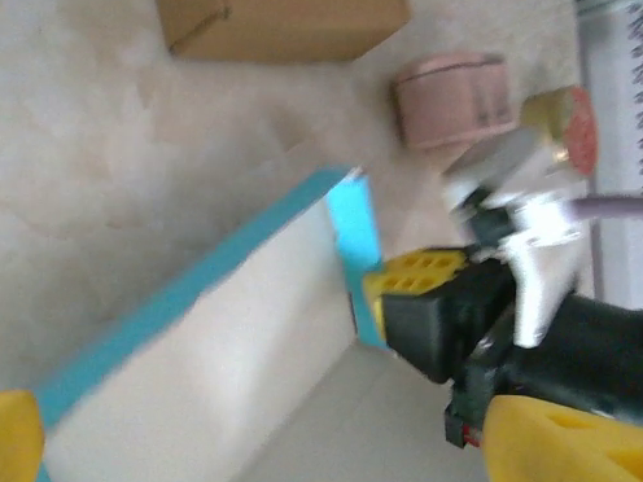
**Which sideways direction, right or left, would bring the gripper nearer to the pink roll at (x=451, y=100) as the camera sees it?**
Right.

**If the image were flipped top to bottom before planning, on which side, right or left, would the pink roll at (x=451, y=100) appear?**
Right.

